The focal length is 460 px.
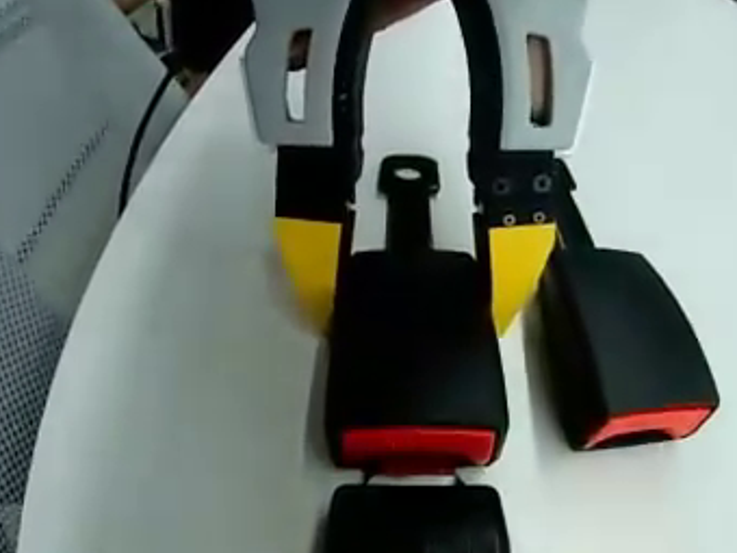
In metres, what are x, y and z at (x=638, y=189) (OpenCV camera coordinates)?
(0.153, -0.056, 0.231)

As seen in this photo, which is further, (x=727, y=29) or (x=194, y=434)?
(x=727, y=29)

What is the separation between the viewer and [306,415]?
0.155m

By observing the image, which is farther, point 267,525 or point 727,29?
point 727,29

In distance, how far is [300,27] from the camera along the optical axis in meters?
0.119

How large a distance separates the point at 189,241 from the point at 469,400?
0.503ft

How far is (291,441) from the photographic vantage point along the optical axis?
0.149 m

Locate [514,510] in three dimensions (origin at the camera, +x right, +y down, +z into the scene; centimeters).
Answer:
(4.7, 7.5, 13.0)

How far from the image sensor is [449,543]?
0.332 ft

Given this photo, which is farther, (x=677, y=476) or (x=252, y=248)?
(x=252, y=248)

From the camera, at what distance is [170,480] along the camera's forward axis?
0.461ft

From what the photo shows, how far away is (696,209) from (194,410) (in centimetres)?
28.3

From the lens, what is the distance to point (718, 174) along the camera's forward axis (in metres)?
0.250

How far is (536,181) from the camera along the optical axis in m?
0.138

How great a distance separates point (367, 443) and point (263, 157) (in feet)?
0.592

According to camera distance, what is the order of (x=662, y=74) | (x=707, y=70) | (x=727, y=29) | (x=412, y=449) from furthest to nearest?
(x=727, y=29)
(x=707, y=70)
(x=662, y=74)
(x=412, y=449)

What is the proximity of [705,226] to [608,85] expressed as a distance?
16.2 centimetres

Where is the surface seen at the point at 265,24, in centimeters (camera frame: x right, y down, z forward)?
(-3.0, -7.5, 11.9)

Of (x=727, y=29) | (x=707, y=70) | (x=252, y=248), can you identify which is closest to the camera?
(x=252, y=248)

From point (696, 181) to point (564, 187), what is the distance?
117mm

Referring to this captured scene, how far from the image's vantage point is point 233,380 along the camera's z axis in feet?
0.539

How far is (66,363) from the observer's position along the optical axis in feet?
0.566

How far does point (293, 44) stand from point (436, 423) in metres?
0.117
